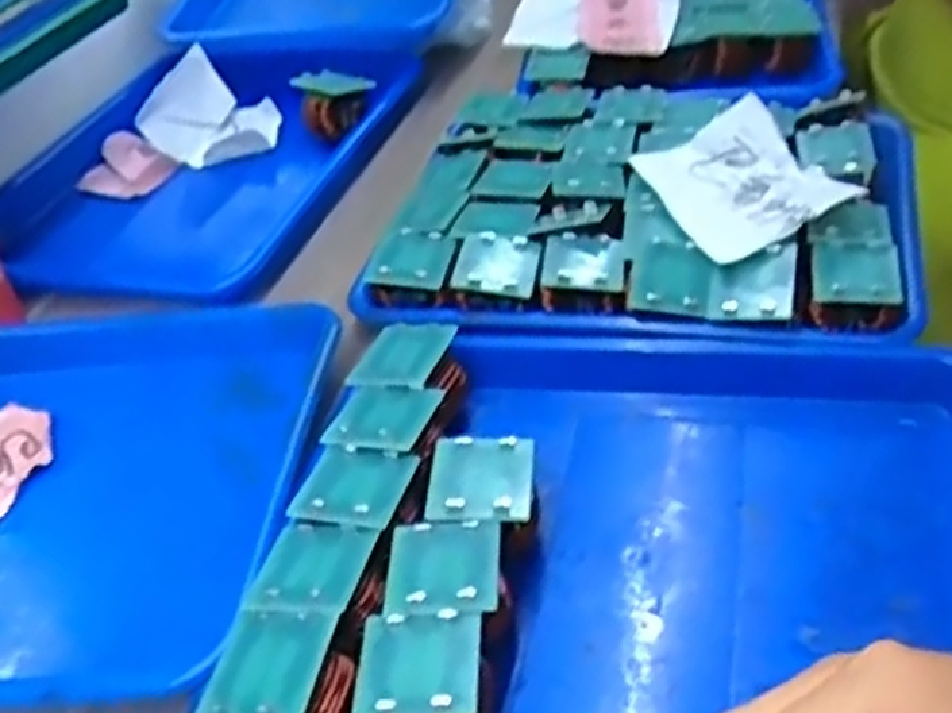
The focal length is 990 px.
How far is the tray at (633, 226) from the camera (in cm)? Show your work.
Opposite edges: (362, 271), (925, 294)
Physical size ≈ 35.4 cm
Size in pixels = sqrt((925 - 362)^2 + (294 - 271)^2) = 563 px
Distance from the camera = focal length * physical size / size in pixels = 990 * 35.4 / 563 = 62.2 cm
